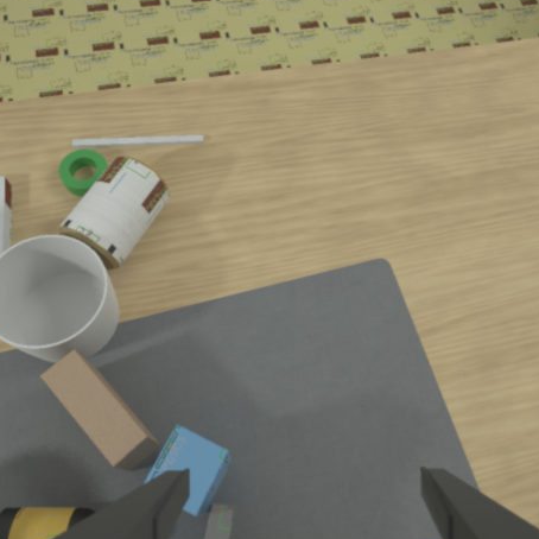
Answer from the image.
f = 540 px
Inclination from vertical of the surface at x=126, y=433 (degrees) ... 90°
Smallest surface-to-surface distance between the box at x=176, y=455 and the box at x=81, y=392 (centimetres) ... 2.5 centimeters
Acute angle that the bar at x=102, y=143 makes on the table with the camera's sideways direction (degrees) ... 6°
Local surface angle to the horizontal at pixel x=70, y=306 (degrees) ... 0°
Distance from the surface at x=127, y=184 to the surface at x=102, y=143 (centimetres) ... 13.0 centimeters
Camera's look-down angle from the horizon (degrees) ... 67°
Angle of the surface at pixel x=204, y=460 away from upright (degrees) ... 90°
